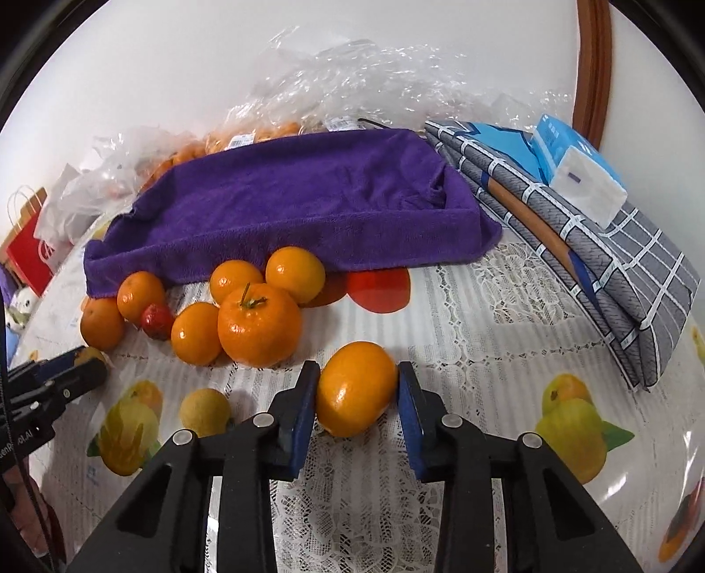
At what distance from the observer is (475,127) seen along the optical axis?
266mm

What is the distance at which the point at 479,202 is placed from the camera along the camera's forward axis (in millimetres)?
232

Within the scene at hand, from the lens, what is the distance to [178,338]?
12.1cm

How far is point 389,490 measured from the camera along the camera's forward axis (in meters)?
0.087

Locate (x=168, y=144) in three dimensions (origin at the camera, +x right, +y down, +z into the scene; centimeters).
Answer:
(-30.6, -24.0, 32.9)

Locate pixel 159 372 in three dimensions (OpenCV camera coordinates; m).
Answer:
(-0.120, 0.051, 0.131)

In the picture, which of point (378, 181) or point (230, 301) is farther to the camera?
point (378, 181)

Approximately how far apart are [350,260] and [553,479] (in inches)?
5.93

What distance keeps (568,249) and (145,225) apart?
39.4cm

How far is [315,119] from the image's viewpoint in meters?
0.342

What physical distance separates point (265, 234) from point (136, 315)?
0.362 ft

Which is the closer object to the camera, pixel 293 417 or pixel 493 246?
pixel 293 417

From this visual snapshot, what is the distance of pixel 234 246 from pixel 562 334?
0.213 m

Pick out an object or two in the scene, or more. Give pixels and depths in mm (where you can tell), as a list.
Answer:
- tissue pack (578,172)
- oval orange fruit (356,394): 95 mm
- red paper bag (34,246)
- folded grey checked cloth (595,256)
- small yellow fruit (204,405): 101 mm

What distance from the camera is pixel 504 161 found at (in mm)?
189

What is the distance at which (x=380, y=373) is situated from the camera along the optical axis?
101mm

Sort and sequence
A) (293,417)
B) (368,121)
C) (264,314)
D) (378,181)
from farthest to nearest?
1. (368,121)
2. (378,181)
3. (264,314)
4. (293,417)

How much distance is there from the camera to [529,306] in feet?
0.485
